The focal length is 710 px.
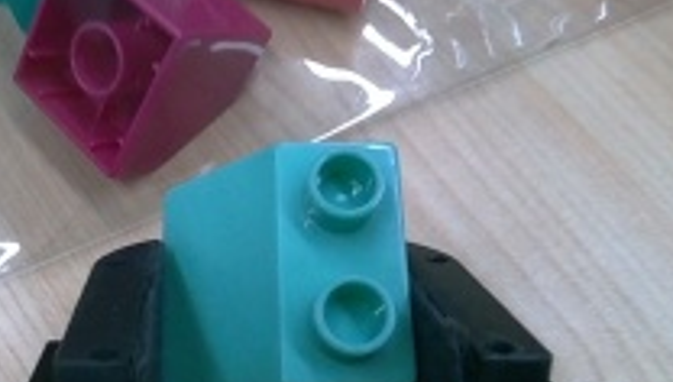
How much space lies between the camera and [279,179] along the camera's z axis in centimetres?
8.3

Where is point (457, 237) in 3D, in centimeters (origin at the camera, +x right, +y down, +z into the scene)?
(2.2, 0.9, 13.8)

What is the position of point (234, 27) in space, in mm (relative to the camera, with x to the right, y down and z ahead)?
(-19, -30, 129)

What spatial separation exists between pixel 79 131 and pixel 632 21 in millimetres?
116

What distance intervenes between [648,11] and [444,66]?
0.045 metres

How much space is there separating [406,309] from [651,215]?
78 mm

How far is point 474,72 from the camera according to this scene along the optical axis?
6.00 inches

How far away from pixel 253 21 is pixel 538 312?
7.5cm

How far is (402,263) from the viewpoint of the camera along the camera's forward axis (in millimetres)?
86

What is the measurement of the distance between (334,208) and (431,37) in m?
0.085

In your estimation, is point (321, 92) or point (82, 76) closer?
point (82, 76)

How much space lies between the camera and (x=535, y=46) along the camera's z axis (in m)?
0.156

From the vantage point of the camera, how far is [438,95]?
150mm

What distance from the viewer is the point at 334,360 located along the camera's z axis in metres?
0.079

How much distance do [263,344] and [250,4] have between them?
0.095m

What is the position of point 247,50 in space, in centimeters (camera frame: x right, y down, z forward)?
(-1.7, -2.6, 13.4)

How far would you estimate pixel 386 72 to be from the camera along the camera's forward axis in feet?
0.494

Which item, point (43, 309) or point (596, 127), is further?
point (596, 127)

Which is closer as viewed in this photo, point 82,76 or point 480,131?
point 82,76

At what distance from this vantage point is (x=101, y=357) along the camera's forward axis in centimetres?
6.8

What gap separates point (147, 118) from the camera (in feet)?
0.395
